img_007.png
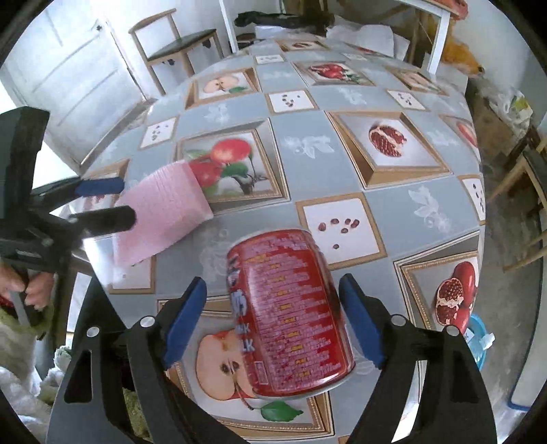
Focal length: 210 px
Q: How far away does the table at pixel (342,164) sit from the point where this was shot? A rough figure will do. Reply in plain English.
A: Roughly 206mm from the viewpoint.
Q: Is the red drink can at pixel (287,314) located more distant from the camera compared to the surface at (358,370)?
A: No.
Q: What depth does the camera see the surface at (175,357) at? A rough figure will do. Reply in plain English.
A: Looks like 67mm.
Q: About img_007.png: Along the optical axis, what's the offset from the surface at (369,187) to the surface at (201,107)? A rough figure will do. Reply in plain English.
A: Depth difference is 97mm.
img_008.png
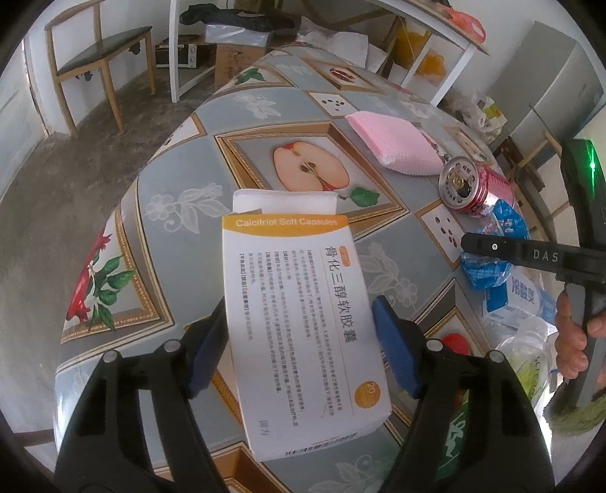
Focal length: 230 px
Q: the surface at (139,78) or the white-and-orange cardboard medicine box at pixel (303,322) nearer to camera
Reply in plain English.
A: Closer: the white-and-orange cardboard medicine box at pixel (303,322)
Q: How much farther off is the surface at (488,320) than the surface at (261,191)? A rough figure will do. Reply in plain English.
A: Around 33mm deeper.
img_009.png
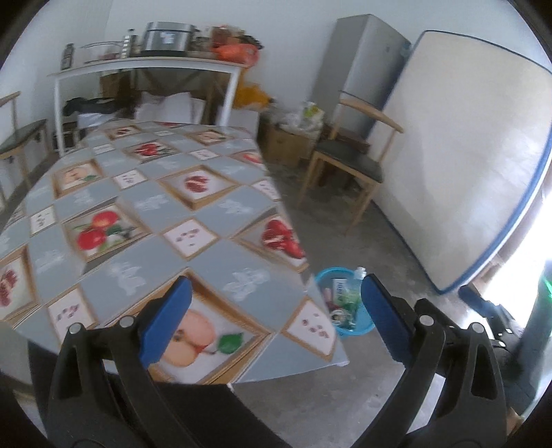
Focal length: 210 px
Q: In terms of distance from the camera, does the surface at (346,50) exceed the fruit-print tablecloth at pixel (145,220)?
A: Yes.
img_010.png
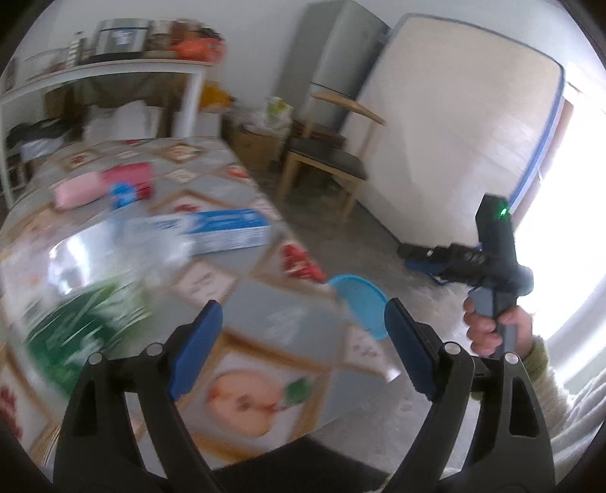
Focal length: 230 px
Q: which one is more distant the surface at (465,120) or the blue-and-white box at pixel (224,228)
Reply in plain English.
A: The surface at (465,120) is further away.
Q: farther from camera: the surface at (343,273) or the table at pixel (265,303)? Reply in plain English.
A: The surface at (343,273), by depth.
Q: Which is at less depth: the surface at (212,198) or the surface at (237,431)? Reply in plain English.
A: Looks like the surface at (237,431).
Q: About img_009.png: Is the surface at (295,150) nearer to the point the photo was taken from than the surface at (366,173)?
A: No.
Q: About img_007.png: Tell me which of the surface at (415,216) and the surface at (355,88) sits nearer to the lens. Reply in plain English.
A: It's the surface at (415,216).
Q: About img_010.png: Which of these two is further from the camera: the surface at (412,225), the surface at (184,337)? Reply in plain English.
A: The more distant is the surface at (412,225).
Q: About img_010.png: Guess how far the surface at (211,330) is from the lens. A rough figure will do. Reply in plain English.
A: Depth: 96mm.
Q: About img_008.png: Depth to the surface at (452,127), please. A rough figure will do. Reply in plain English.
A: The surface at (452,127) sits about 400mm away.
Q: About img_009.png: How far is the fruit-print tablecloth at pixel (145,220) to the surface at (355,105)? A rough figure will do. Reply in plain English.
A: Around 1301mm.
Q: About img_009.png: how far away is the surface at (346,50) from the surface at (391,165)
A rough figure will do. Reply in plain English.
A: Best guess: 1183mm.
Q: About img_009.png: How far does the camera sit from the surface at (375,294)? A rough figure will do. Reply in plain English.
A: About 91mm.
